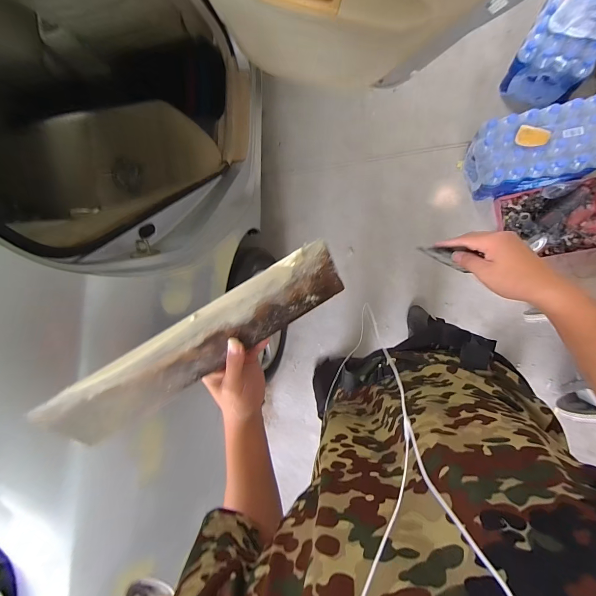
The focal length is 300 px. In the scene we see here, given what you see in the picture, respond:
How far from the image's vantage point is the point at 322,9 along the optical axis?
2.345ft

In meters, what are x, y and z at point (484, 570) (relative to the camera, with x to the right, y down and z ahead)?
(0.106, 0.155, 0.172)

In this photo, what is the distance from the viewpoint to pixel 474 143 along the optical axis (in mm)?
1120

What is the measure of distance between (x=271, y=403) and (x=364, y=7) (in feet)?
4.755

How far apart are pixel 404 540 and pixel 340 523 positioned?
5.1 centimetres

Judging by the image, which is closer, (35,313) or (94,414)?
(94,414)

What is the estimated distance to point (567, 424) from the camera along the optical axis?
45.55 inches

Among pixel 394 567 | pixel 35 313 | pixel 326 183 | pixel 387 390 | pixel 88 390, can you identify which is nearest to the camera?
pixel 394 567

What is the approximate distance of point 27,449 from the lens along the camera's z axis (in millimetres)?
501

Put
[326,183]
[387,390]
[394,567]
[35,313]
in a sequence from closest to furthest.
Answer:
[394,567] → [387,390] → [35,313] → [326,183]

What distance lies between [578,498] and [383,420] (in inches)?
7.88

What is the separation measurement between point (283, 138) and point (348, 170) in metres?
0.367

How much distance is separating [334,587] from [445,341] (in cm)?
43.4

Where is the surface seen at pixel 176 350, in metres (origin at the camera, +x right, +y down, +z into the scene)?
(-0.138, 0.060, 0.340)

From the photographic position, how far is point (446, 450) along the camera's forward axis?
10.24 inches

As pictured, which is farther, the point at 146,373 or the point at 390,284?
the point at 390,284

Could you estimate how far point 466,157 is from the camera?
1.204 meters

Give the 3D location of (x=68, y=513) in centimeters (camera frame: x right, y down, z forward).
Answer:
(-43.0, 40.4, 56.5)

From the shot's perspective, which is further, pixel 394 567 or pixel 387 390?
pixel 387 390

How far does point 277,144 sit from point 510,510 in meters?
1.568

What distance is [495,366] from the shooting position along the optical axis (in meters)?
0.491

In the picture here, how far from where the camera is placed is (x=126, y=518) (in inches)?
25.46

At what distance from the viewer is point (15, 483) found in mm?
510
